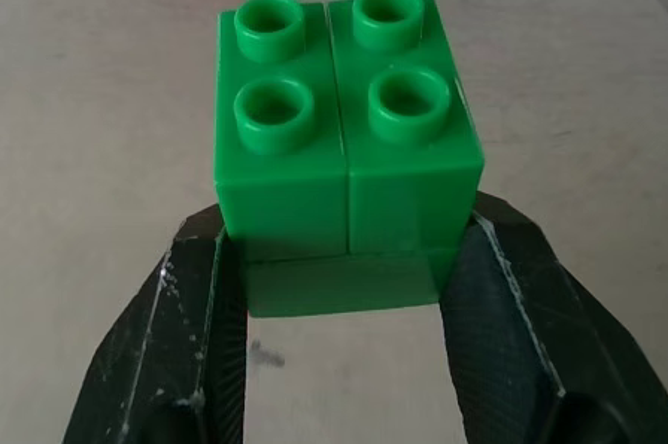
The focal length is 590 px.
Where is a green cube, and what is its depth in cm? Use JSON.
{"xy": [279, 155], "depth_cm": 7.5}
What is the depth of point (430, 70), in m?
0.08
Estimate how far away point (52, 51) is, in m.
0.19
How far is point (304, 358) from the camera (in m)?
0.11
